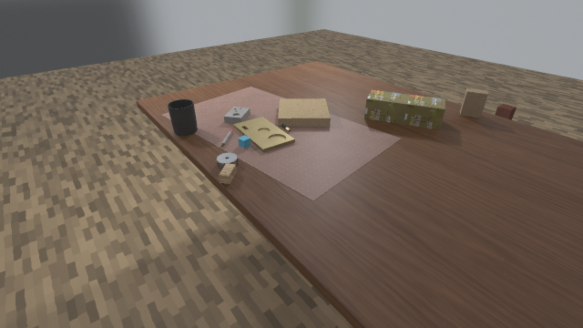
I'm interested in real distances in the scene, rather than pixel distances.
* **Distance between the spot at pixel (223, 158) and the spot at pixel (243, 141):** 0.097 m
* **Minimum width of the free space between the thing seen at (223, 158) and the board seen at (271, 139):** 0.079 m
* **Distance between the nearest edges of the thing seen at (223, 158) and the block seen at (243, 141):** 0.061 m
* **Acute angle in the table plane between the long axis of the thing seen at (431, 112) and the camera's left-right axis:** 22°
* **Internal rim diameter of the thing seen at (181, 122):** 0.072 m
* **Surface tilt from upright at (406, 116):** 0°
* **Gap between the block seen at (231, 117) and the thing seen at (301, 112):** 0.100 m
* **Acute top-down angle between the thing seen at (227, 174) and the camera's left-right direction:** 81°
